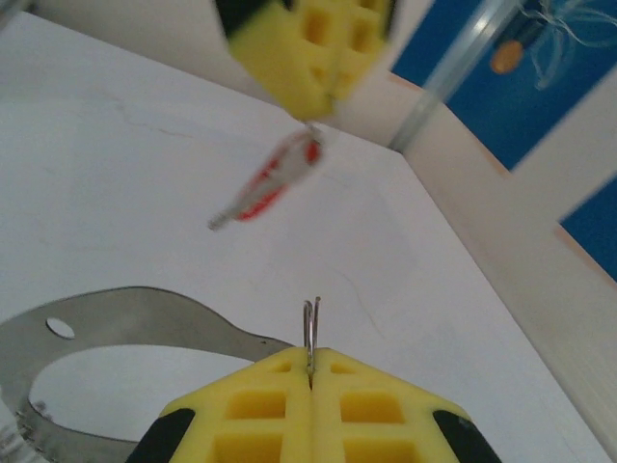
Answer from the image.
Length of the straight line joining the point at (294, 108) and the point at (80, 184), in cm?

30 centimeters

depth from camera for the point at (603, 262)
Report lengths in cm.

51 centimeters

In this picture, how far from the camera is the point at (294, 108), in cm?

13 centimeters

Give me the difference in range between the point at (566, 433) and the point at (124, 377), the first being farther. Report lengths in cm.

18 centimeters

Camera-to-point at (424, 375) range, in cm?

39 centimeters

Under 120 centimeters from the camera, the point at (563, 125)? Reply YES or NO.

YES

